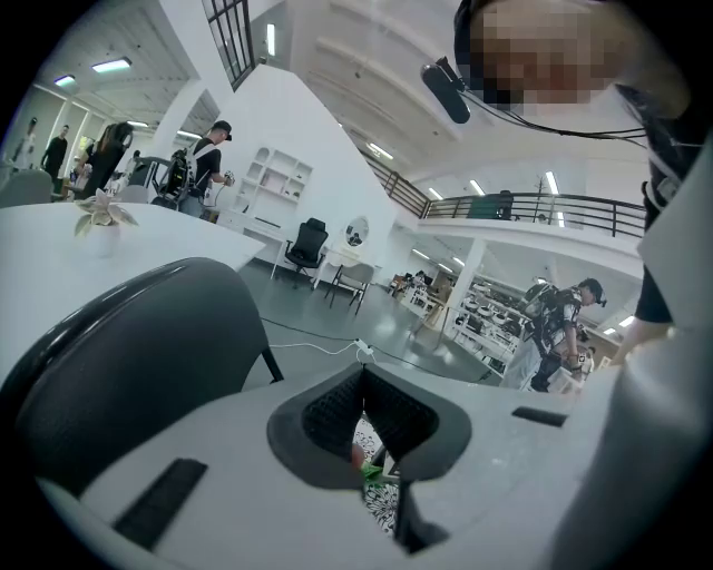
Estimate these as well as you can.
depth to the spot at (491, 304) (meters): 2.99
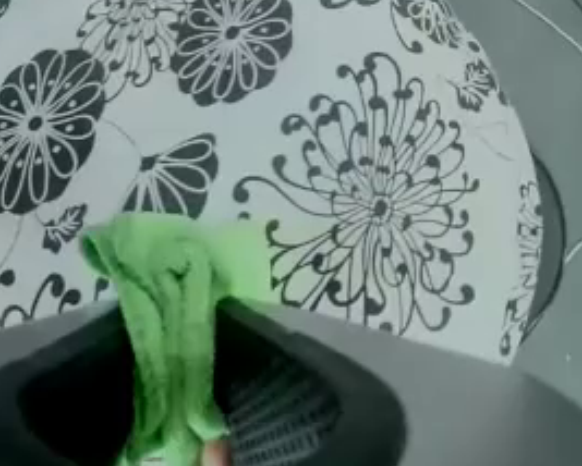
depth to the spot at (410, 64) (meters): 0.16
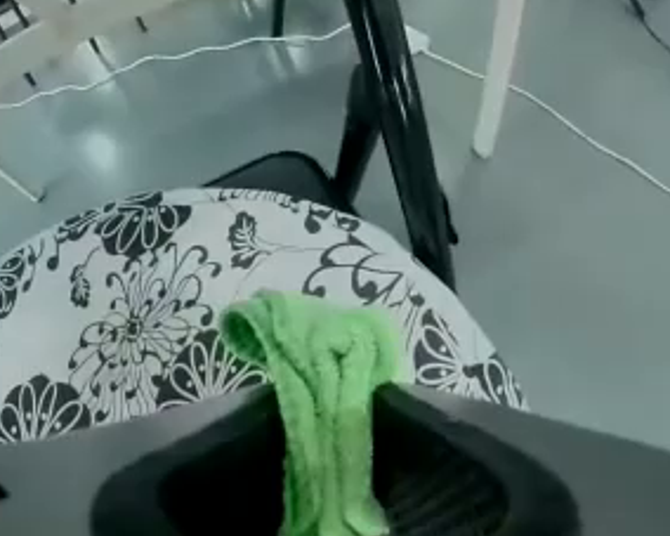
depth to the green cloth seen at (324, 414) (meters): 0.10
